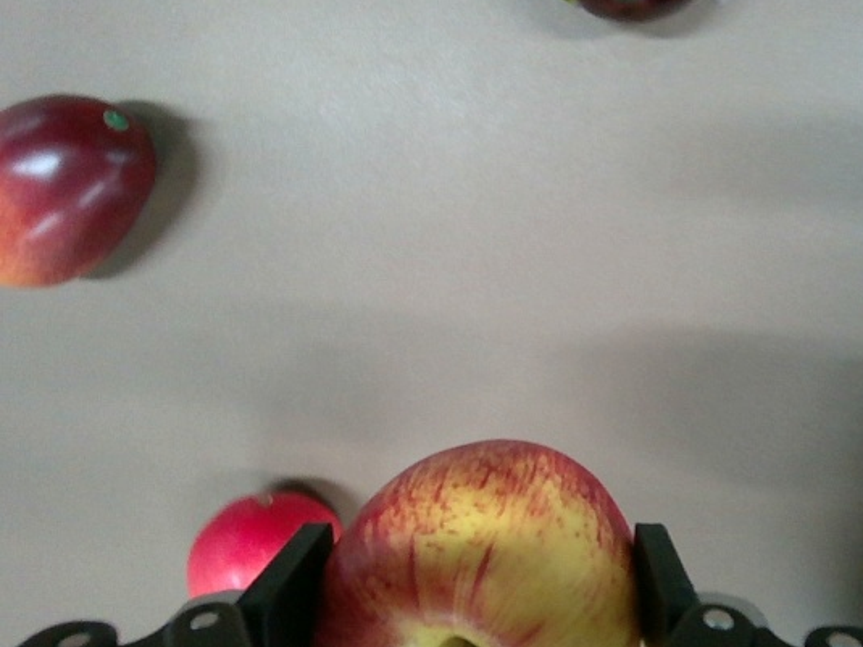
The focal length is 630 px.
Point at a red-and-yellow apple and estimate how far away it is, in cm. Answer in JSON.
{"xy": [478, 584], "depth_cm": 12.0}
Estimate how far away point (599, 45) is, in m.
0.257
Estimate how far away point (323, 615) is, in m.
0.134
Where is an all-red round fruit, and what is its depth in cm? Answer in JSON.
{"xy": [76, 157], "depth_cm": 25.8}
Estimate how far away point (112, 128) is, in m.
0.263
